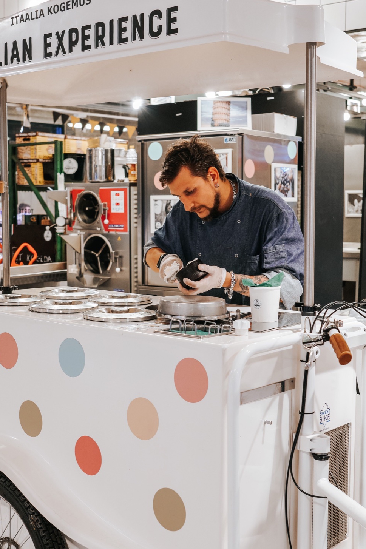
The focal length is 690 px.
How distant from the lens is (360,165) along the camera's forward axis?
8026 mm

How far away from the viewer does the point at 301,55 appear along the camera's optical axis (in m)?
2.33

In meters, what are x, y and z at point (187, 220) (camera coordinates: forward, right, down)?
(3.11, 0.02, -0.24)

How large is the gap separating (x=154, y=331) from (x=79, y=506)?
2.03 ft

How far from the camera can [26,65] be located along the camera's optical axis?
236 centimetres

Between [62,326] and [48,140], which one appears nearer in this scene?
[62,326]

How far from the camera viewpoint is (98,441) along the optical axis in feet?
6.66

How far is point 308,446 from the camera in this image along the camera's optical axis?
6.28 feet

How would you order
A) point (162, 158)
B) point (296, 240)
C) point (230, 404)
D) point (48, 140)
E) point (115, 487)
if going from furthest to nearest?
1. point (48, 140)
2. point (162, 158)
3. point (296, 240)
4. point (115, 487)
5. point (230, 404)

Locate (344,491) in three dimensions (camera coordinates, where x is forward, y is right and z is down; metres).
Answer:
(2.20, 0.51, 0.69)

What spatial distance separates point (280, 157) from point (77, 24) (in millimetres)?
3151

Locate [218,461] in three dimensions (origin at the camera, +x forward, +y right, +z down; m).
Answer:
(1.73, 0.09, 0.47)

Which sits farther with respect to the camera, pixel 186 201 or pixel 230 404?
pixel 186 201

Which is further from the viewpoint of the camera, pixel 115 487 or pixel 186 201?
pixel 186 201

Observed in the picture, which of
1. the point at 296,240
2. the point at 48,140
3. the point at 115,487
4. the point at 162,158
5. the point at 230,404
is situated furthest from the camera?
the point at 48,140

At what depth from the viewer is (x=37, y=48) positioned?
2324 millimetres

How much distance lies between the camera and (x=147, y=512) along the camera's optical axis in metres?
1.91

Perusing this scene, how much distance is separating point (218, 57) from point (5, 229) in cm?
125

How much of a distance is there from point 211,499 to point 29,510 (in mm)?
670

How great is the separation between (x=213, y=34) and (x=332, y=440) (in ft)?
4.03

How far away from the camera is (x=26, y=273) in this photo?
222 inches

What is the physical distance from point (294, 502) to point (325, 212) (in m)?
3.80

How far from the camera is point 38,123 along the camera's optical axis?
1260 centimetres
